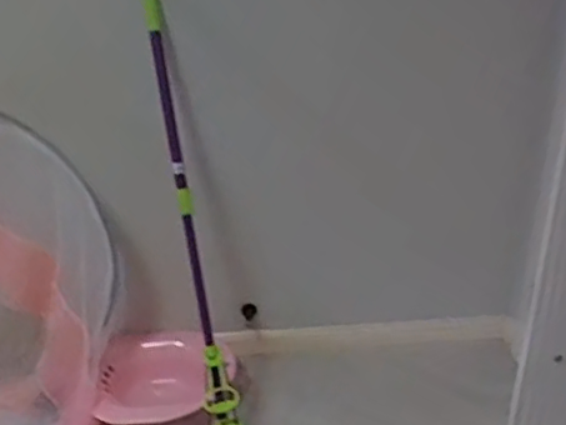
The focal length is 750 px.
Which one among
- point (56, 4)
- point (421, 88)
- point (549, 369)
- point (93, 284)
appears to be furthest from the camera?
point (93, 284)

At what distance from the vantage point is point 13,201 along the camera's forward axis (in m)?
1.813

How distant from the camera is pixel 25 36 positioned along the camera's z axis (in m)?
1.718

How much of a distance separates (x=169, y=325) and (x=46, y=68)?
727 millimetres

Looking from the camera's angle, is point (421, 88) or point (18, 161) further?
point (18, 161)

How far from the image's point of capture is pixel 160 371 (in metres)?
2.073

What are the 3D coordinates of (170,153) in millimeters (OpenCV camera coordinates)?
(-259, -136, 1736)

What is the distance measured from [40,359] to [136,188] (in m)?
0.531

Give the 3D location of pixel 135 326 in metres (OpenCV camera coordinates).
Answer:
(-0.403, 0.312, 2.034)

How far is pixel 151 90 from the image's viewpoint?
1698 mm

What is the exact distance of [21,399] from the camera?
1.915 m

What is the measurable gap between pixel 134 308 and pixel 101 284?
14.0 centimetres

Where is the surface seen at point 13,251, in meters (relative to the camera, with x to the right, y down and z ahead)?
(-0.668, 0.098, 1.853)

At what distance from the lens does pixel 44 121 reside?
178.9 centimetres

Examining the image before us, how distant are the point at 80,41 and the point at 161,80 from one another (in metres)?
0.197

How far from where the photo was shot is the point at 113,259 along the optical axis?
1897mm

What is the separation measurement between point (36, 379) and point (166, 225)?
1.753ft

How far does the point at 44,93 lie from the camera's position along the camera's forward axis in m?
1.764

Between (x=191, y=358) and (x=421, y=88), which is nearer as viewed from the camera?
(x=421, y=88)

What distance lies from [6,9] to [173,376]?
3.378ft

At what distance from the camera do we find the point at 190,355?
2026mm

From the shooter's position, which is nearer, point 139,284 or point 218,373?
point 218,373

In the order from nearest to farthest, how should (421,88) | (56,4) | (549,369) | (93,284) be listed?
1. (549,369)
2. (421,88)
3. (56,4)
4. (93,284)
